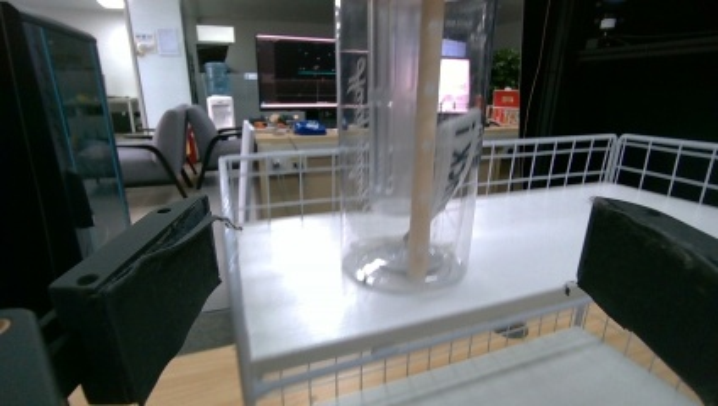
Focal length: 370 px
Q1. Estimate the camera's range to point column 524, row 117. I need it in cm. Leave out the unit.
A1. 138.3

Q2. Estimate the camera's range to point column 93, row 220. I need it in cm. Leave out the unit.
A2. 129.5

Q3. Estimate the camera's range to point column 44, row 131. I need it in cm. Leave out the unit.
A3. 102.1

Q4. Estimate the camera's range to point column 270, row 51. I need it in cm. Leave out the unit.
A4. 193.3

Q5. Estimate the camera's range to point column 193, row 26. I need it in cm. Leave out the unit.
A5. 451.9

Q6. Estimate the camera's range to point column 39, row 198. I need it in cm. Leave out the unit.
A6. 101.4

